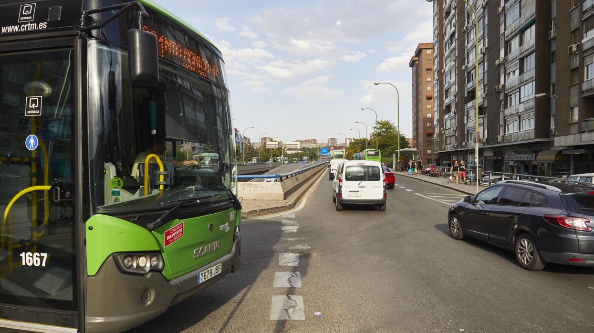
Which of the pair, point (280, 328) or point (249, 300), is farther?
point (249, 300)

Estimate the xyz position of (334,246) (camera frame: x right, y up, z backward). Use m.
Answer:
(0.78, -1.69, -7.99)

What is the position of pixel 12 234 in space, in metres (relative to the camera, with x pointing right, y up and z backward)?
(-2.48, -0.59, -3.33)

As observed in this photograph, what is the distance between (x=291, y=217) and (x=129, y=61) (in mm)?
9487

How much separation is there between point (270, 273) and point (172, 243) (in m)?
2.79

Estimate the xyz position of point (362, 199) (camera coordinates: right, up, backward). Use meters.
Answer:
(2.26, -1.12, -13.09)

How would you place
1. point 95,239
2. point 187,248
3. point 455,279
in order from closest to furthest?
1. point 95,239
2. point 187,248
3. point 455,279

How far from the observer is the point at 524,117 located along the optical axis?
3784 centimetres

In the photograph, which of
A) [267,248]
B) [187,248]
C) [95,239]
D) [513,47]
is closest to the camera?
[95,239]

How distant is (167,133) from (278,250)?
4.41 metres

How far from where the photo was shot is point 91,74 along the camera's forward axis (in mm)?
3143

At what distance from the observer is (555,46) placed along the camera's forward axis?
33844 mm

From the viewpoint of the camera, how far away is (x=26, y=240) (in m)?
3.29

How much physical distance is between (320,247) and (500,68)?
43.4 meters

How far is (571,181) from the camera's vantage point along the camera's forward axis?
7117 mm

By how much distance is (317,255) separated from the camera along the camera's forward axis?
7.18 m

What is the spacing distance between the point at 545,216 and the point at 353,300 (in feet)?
11.4

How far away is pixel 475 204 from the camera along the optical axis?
801 cm

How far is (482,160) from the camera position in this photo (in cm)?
5222

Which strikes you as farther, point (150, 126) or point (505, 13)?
point (505, 13)

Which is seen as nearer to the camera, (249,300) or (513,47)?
(249,300)

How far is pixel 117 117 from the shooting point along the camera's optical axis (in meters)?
3.23

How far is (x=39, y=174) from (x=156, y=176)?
3.06 ft
